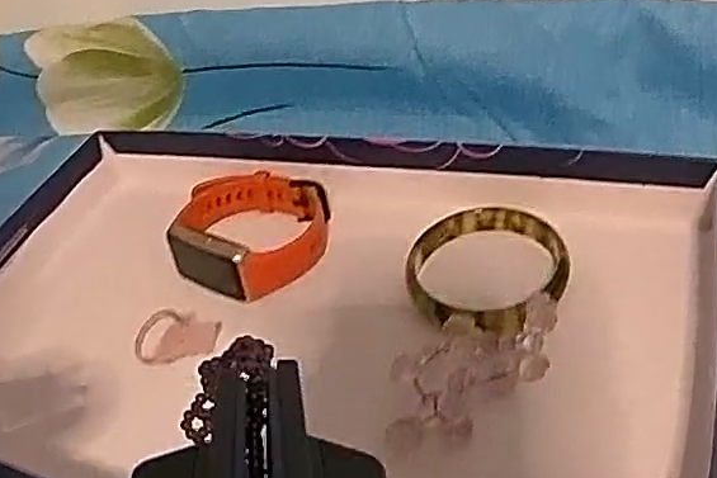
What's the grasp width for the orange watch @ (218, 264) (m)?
0.064
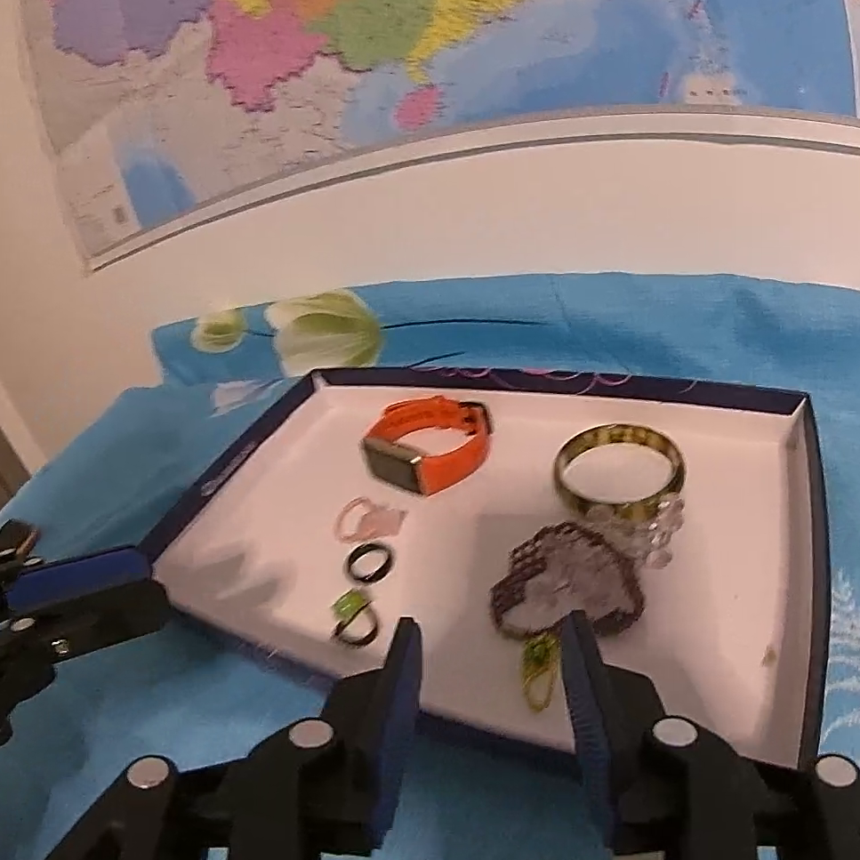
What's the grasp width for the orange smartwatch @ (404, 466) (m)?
0.066
